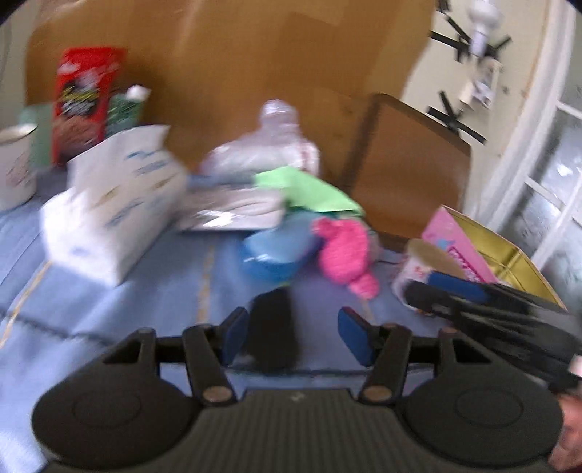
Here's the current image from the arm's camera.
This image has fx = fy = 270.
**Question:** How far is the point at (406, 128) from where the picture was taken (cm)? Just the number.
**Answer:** 47.7

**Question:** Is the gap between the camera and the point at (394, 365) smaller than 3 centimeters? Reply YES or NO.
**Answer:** NO

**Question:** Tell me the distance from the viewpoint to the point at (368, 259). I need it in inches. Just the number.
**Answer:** 10.9

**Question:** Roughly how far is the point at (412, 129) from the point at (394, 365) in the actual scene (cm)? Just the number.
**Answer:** 53.8

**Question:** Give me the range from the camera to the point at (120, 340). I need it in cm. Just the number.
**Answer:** 14.6

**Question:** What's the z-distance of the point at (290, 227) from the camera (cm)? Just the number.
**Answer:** 27.4

